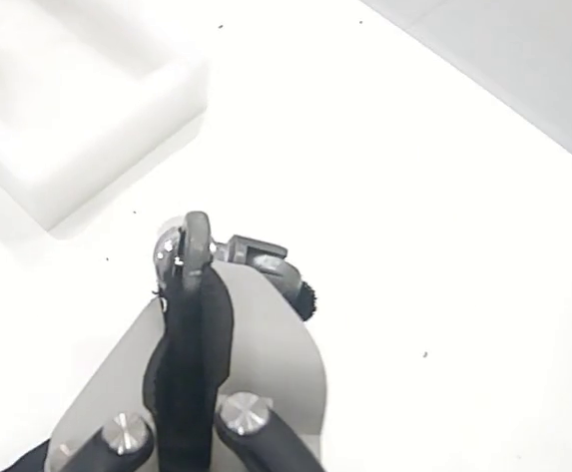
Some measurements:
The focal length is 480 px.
I want the depth gap: how far behind the point at <78, 374> is the point at <102, 33>? [meters] Number only.
Answer:
0.104
I want the depth gap: how far behind the shallow white foam tray located at <95, 132> is the point at <252, 87>? [meters] Number only.
Answer:
0.106
I want the depth gap: how far behind the point at <490, 142> is the point at <416, 18>? [meters] Number only.
Answer:
1.393
What's the depth of the point at <490, 161> in this frame? [meters] Number only.
Answer:
0.407
how far is it the point at <490, 161> to the shallow white foam tray located at <95, 132>
[meters] Number only.
Answer:
0.292
Is distance camera to the point at <103, 75> smaller than 0.87 m? Write 1 for yes and 0 for no.
Answer:
1
